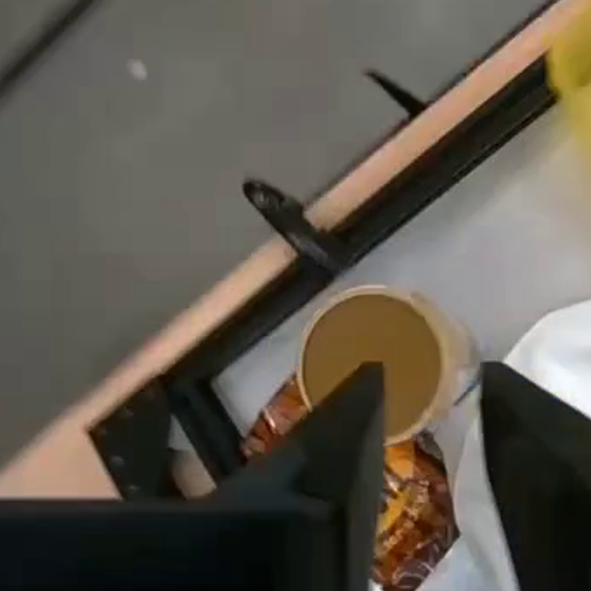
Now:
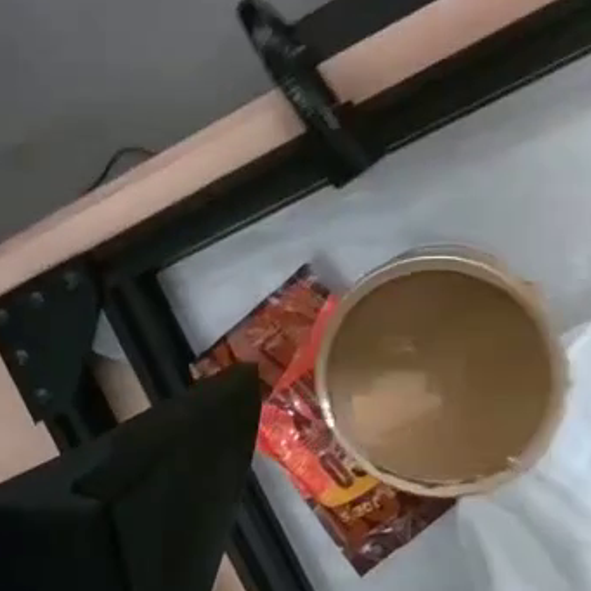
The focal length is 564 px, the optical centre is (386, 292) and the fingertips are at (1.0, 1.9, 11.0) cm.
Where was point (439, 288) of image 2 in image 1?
[367, 309]
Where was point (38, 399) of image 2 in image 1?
[130, 492]
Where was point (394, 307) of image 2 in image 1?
[336, 330]
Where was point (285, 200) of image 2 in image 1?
[290, 309]
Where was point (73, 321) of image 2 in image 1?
[153, 426]
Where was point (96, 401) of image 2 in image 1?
[171, 488]
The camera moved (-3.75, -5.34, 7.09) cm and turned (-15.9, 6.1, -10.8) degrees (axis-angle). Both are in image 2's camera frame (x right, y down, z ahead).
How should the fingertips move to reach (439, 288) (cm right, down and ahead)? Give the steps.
Same point in image 1: (367, 309)
Lens distortion: small
With the camera's turn undone = (367, 309) rotated by (15.9, -6.1, 10.8) degrees = (317, 140)
Parallax in y = 140 - 288 = -148 px
Pixels from centre = 140 - 292 = -152 px
Depth = (focal length · move down - pixels from centre · move ahead) / parallax = (564 · (-5.34) - (-152) · 7.09) / (-148) = (-3011.76 - (-1077.68)) / (-148) = -1934.08 / (-148) = 13.1 cm
Right of the camera = (x - centre x) · depth / focal length = (439 - 386) · 13.1 / 564 = 1.2 cm
Down from the camera = (y - centre y) · depth / focal length = (288 - 292) · 13.1 / 564 = -0.1 cm
Offset = (right, down, depth) - fingertips = (1.2, -0.1, 13.1) - (1.0, 1.9, 11.0) = (0.2, -2.0, 2.1) cm
Is that point where the fingertips would close? no
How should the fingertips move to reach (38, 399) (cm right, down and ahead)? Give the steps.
Same point in image 1: (130, 492)
Lens distortion: small
With the camera's turn undone = (130, 492) rotated by (15.9, -6.1, 10.8) degrees = (49, 278)
Parallax in y = 278 - 399 = -121 px
Pixels from centre = 278 - 292 = -14 px
Depth = (focal length · move down - pixels from centre · move ahead) / parallax = (564 · (-5.34) - (-14) · 7.09) / (-121) = (-3011.76 - (-99.26)) / (-121) = -2912.5 / (-121) = 24.1 cm
Right of the camera ≈ -15.1 cm
Down from the camera ≈ 4.6 cm
Offset = (right, down, depth) - fingertips = (-15.1, 4.6, 24.1) - (1.0, 1.9, 11.0) = (-16.1, 2.7, 13.1) cm
Is that point where the fingertips would close? no
